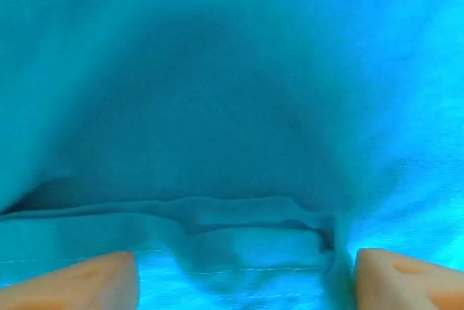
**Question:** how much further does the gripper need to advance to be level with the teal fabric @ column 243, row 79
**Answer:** The fingertips would draw level with the teal fabric @ column 243, row 79 after a forward move of 2.6 cm.

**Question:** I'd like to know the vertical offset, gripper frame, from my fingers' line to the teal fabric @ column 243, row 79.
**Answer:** For the arm to point straight at the teal fabric @ column 243, row 79, its up/down shift in the gripper's own frame is 3.7 cm up.

